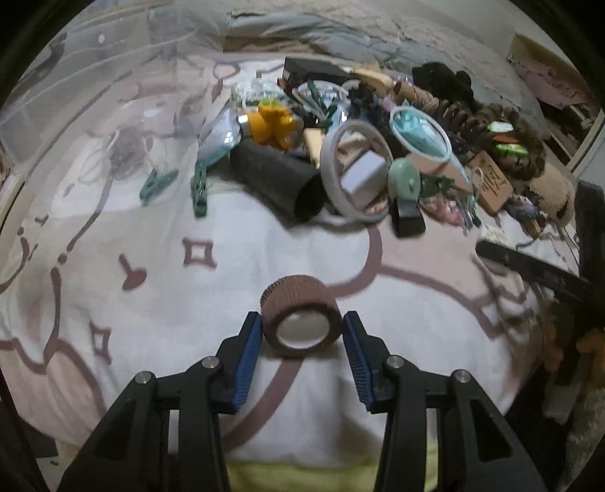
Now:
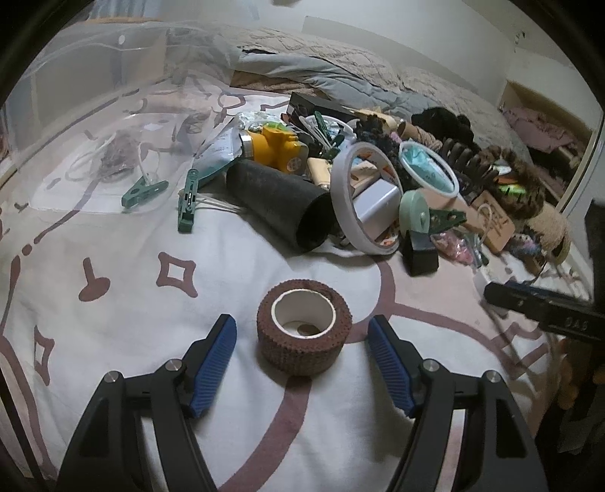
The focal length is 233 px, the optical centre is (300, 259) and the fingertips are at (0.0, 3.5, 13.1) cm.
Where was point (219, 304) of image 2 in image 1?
[236, 275]
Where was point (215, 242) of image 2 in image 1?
[227, 223]
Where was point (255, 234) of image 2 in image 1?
[261, 208]
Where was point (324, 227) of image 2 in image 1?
[319, 199]
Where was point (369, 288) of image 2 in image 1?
[358, 252]
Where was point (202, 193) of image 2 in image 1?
[211, 176]
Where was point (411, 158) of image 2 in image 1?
[402, 125]
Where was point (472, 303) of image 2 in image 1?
[457, 264]
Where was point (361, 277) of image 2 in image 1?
[351, 242]
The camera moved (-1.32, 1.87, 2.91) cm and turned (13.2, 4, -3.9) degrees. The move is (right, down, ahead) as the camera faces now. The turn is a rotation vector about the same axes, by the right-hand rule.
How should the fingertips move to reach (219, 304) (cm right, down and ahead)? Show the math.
Same point in image 1: (236, 275)
Lens distortion: small
Corrected for the turn = (236, 275) rotated by (-13.2, -4, 3.9) degrees = (212, 326)
Shift in y = 326 - 304 = 22 px
Pixels from centre = 326 - 259 = 67 px
Depth = (focal length · move down - pixels from centre · move ahead) / shift = (233 · 1.87 - 67 · 2.91) / 22 = (435.71 - 194.97) / 22 = 240.74 / 22 = 10.9 cm
Right of the camera ≈ -4.0 cm
Down from the camera ≈ 2.2 cm
Offset = (right, down, depth) - fingertips = (-4.0, 2.2, 10.9) - (0.0, 3.5, 13.1) = (-4.0, -1.3, -2.2) cm
Between the fingers? maybe
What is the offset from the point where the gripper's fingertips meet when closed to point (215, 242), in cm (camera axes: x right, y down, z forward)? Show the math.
Same point in image 1: (227, 223)
Lens distortion: small
Corrected for the turn = (227, 223) rotated by (-13.2, -4, 3.9) degrees = (210, 271)
Shift in y = 271 - 242 = 29 px
Pixels from centre = 271 - 259 = 12 px
Depth = (focal length · move down - pixels from centre · move ahead) / shift = (233 · 1.87 - 12 · 2.91) / 29 = (435.71 - 34.92) / 29 = 400.79 / 29 = 13.8 cm
Right of the camera ≈ -5.3 cm
Down from the camera ≈ -1.0 cm
Offset = (right, down, depth) - fingertips = (-5.3, -1.0, 13.8) - (0.0, 3.5, 13.1) = (-5.3, -4.5, 0.7) cm
Between the fingers? no
